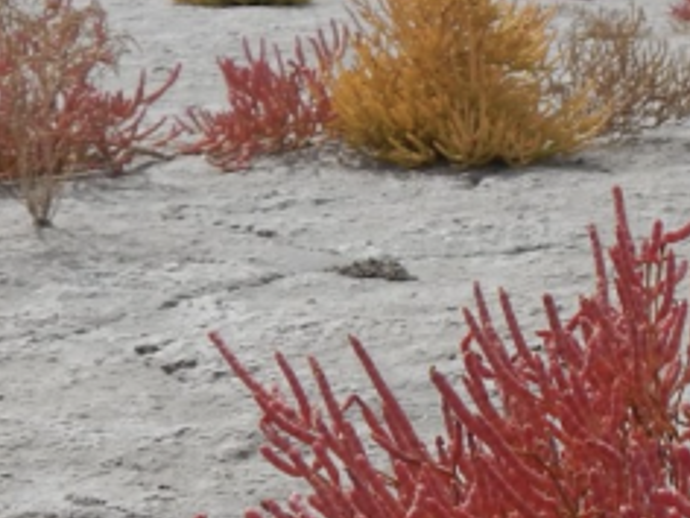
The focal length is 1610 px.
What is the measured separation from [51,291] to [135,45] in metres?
7.62

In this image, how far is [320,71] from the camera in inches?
363

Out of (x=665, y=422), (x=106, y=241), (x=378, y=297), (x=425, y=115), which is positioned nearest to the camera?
(x=665, y=422)

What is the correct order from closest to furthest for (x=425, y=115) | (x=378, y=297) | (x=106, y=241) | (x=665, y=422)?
(x=665, y=422)
(x=378, y=297)
(x=106, y=241)
(x=425, y=115)

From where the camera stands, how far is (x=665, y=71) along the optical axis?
372 inches

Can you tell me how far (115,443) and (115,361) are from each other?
0.77m

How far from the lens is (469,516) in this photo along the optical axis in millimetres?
2322

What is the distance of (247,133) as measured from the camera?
8.38 m

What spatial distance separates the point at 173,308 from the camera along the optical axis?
18.5 feet

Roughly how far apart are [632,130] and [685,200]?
1.76 metres

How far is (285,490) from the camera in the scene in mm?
3880

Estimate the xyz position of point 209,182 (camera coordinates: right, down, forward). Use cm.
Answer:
(-64, -36, 787)

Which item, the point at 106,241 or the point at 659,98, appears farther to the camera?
the point at 659,98

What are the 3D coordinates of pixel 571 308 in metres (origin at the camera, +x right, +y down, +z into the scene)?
(0.73, 0.16, 5.18)

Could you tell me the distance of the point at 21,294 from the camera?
5.87 metres

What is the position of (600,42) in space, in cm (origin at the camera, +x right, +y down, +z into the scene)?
(153, -130, 955)

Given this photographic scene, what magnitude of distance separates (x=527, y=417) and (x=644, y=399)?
0.59 feet

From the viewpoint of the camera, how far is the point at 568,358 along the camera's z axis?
2.35m

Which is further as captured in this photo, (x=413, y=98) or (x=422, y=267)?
(x=413, y=98)

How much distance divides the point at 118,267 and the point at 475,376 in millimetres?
3977

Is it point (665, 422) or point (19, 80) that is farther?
point (19, 80)

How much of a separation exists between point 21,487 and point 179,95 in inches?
276

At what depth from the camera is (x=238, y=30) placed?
14787 mm
